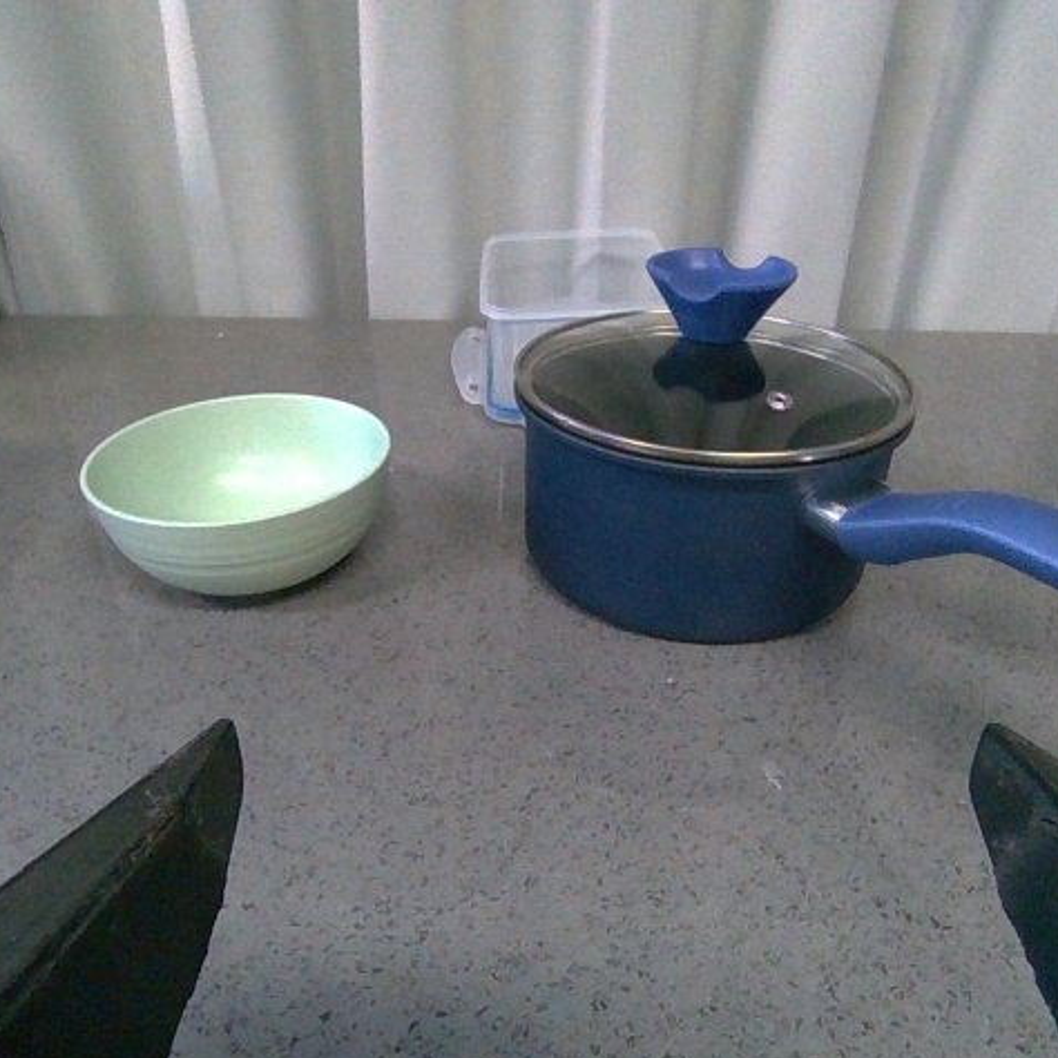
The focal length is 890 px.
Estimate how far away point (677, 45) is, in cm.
64.0
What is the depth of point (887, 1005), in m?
0.23
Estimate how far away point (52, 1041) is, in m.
0.07
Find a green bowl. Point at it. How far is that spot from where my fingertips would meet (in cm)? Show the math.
Where the fingertips would meet: pixel (586, 745), depth ≈ 10.0 cm
Green bowl: pixel (237, 494), depth ≈ 45.3 cm
Ahead = object depth − fingertip depth = 45.3 − 10.0 = 35.3 cm
Right of the fingertips ≈ -15.0 cm
Down from the fingertips ≈ -4.9 cm
Straight-line distance = √(ahead² + right² + down²) = √(35.3² + (-15.0)² + (-4.9)²) = 38.7 cm
